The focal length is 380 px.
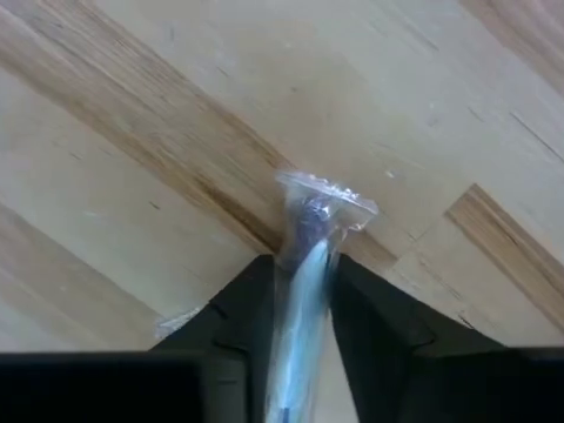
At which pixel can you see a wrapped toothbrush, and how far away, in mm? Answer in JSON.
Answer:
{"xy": [309, 235], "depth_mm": 99}

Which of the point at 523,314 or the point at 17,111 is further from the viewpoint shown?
the point at 523,314

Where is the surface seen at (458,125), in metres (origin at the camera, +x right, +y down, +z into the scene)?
(0.044, -0.021, 0.095)

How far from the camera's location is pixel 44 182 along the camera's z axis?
0.311 ft

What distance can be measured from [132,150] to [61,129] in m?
0.017

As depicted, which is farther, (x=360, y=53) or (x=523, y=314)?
(x=523, y=314)

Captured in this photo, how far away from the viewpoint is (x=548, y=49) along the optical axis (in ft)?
0.298

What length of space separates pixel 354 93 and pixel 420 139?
0.80 inches

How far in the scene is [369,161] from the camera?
97 millimetres

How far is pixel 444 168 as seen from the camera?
3.86 inches

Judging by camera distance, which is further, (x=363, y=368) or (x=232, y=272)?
(x=232, y=272)

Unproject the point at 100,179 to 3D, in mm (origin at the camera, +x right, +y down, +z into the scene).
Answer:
(-46, -8, 95)

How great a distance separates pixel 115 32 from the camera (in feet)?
0.282

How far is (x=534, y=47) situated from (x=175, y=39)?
0.084 meters

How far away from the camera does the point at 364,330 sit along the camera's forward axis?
0.078 metres

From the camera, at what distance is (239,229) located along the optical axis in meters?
0.101

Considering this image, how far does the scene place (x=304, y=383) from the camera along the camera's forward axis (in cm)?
10.8

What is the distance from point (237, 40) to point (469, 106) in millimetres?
58
